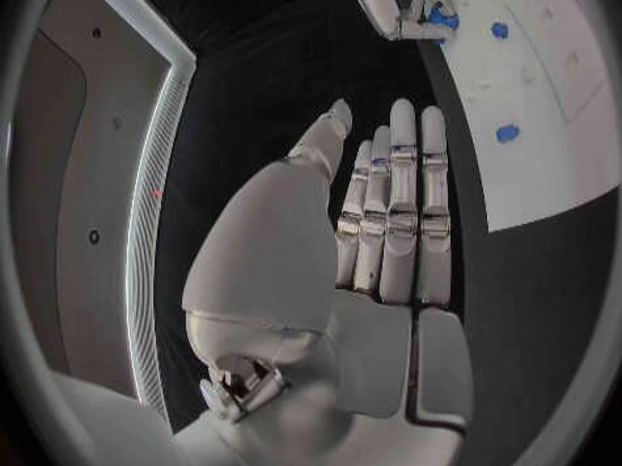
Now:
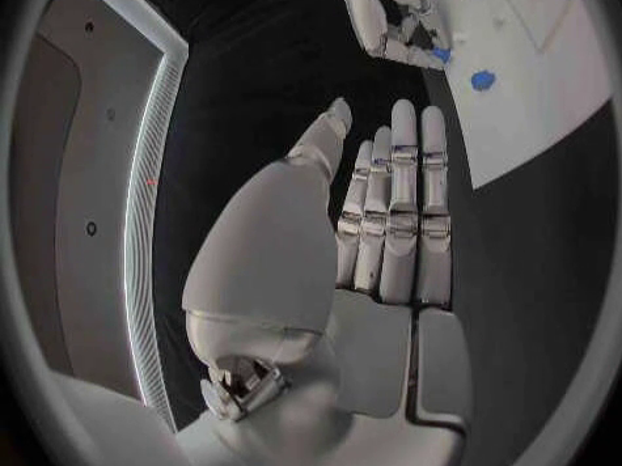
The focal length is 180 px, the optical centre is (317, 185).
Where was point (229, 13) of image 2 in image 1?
[238, 27]
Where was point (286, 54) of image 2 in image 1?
[294, 72]
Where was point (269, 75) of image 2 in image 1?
[277, 93]
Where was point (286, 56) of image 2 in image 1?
[294, 75]
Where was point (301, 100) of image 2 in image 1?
[310, 121]
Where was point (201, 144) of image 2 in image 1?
[206, 159]
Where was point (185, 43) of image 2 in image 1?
[193, 56]
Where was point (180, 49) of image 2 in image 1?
[187, 61]
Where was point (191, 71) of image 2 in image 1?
[198, 83]
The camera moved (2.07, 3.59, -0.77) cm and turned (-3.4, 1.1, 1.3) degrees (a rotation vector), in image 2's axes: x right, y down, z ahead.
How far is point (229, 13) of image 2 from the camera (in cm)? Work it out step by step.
Match in image 1: (238, 27)
Lens distortion: too large to triangulate
Estimated depth ≈ 119.5 cm
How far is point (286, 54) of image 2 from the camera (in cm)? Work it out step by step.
Match in image 1: (294, 72)
Lens distortion: too large to triangulate
Estimated depth ≈ 89.3 cm
